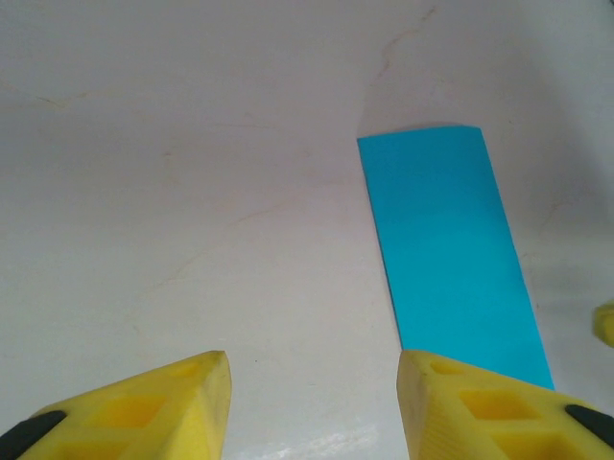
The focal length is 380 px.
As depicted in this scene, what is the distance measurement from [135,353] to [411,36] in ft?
0.794

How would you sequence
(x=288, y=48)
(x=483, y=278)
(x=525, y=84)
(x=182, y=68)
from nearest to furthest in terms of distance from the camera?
(x=182, y=68), (x=288, y=48), (x=483, y=278), (x=525, y=84)

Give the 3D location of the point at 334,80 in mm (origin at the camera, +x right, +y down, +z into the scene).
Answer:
(15, -86, 216)

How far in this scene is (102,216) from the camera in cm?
16.1

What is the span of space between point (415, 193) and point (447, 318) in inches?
3.06

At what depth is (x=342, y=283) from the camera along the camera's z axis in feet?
0.660

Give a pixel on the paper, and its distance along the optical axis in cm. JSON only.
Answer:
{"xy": [446, 249], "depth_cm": 23.1}

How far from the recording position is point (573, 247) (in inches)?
11.01

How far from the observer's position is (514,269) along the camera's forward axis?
252mm

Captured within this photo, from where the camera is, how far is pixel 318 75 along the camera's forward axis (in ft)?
0.696

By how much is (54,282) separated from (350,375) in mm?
144

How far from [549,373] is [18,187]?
1.047 ft

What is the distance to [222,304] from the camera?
176mm

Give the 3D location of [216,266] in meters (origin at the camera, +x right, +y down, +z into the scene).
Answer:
(-0.043, 0.018, 0.177)

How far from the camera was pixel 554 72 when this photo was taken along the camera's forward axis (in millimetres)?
299

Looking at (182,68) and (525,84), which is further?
(525,84)

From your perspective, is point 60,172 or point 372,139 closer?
point 60,172

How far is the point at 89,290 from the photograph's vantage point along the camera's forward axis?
0.156 meters
